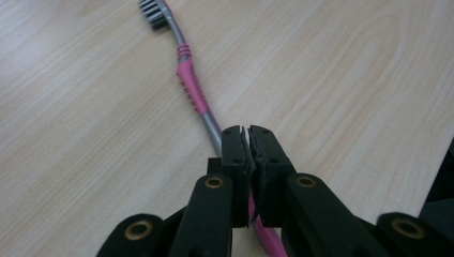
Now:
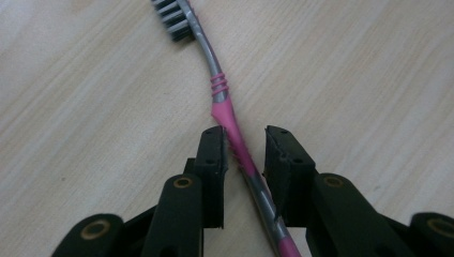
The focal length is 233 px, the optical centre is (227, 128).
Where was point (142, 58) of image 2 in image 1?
[129, 42]
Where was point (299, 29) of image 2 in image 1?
[251, 20]
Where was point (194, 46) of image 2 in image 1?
[169, 33]
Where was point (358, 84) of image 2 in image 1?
[301, 54]
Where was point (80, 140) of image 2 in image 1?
[71, 99]
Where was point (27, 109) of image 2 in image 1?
[33, 77]
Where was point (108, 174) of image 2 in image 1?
[89, 123]
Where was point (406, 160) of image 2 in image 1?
[348, 110]
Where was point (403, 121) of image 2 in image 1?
[342, 81]
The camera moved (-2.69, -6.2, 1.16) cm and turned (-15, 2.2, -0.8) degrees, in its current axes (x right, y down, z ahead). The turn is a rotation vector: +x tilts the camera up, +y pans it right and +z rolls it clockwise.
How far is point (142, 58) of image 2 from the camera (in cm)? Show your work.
Match in image 1: (129, 42)
Lens distortion: small
Without the rotation = (129, 42) rotated by (15, -2.2, 0.8) degrees = (104, -41)
Shift in y = -41 − 58 = -99 px
Pixels from centre = -41 − 128 = -169 px
Depth = (focal length × move down − pixels from centre × move ahead) / shift = (233 × (-6.2) − (-169) × 1.16) / (-99) = (-1444.6 − (-196.04)) / (-99) = -1248.56 / (-99) = 12.6 cm
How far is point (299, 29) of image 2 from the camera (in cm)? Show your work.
Match in image 1: (251, 20)
Lens distortion: small
Without the rotation = (251, 20) rotated by (15, -2.2, 0.8) degrees = (248, -66)
Shift in y = -66 − 29 = -95 px
Pixels from centre = -66 − 128 = -194 px
Depth = (focal length × move down − pixels from centre × move ahead) / shift = (233 × (-6.2) − (-194) × 1.16) / (-95) = (-1444.6 − (-225.04)) / (-95) = -1219.56 / (-95) = 12.8 cm
